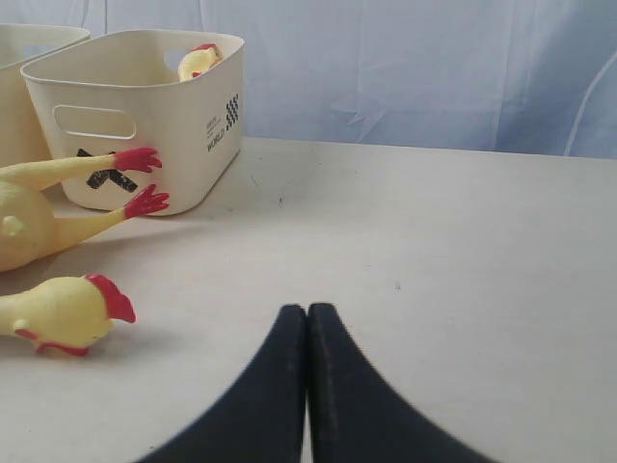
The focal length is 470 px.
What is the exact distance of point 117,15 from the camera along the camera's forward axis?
0.76 m

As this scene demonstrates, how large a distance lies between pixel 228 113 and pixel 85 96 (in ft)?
0.57

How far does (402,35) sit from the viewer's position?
68.0 cm

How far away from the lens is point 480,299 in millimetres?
397

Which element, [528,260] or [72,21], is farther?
[72,21]

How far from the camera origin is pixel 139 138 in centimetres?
44.2

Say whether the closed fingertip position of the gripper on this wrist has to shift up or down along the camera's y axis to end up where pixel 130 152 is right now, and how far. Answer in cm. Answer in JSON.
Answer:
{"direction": "up", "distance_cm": 8.6}

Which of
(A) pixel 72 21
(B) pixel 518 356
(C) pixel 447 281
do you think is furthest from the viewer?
(A) pixel 72 21

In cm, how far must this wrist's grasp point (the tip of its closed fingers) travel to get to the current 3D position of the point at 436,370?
24.5

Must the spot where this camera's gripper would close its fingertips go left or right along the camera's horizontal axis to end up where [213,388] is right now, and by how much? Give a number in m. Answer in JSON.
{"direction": "left", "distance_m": 0.062}

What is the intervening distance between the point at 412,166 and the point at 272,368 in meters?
0.55

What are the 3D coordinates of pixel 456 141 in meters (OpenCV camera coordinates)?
(0.230, -0.108, 0.734)

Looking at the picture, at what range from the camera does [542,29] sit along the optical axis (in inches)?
25.20

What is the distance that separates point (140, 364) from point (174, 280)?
3.57 inches

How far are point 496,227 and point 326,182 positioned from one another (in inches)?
7.70

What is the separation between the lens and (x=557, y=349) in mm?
352

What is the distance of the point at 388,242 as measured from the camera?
1.522ft

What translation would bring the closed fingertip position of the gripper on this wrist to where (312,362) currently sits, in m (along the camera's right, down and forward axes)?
(0.002, -0.003, -0.028)

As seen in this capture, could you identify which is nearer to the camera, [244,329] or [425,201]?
[244,329]

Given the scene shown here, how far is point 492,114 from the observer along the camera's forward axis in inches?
27.73

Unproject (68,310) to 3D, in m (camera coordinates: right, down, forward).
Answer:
(-0.157, 0.065, 0.316)

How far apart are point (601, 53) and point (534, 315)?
443 mm

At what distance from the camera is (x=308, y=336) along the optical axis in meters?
0.10

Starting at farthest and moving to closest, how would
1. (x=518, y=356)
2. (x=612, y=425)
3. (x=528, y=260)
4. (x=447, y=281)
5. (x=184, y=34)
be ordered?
1. (x=184, y=34)
2. (x=528, y=260)
3. (x=447, y=281)
4. (x=518, y=356)
5. (x=612, y=425)

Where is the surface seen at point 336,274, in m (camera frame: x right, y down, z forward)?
(0.026, 0.056, 0.421)

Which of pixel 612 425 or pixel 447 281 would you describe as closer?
pixel 612 425

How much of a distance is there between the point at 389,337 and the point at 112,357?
0.660 feet
